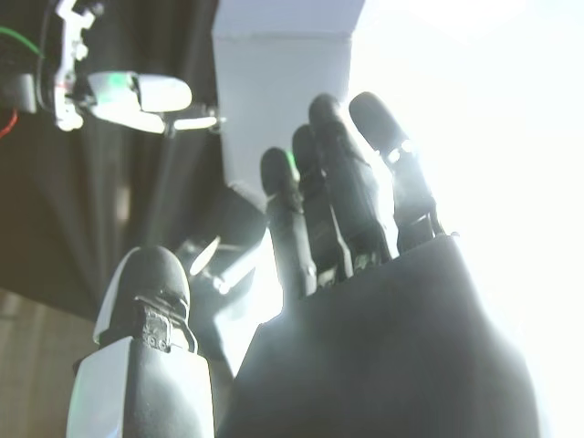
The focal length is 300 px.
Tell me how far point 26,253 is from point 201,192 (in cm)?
47.1

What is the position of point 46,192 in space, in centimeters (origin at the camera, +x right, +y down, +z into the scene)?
(-67.0, -10.0, 74.5)

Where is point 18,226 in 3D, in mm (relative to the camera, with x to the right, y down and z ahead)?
(-746, -15, 747)

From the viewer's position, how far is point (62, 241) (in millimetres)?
783

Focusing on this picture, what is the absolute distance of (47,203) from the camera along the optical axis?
2.465ft

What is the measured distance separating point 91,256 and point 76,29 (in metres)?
0.65

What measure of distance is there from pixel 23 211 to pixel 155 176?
33.1cm

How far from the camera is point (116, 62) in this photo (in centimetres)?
70.2

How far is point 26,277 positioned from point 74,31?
0.74 meters

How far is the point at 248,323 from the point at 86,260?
511mm

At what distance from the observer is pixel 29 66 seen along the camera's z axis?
328 millimetres

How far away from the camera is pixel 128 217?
81.2 centimetres

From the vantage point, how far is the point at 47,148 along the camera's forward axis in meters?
0.72

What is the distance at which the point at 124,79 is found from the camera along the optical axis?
0.33m

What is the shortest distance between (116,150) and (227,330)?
1.773 ft

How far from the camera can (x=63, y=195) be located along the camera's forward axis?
0.76 m

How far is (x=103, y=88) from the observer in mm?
333

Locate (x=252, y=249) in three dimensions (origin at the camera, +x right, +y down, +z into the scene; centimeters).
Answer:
(-12.0, 3.4, 60.1)
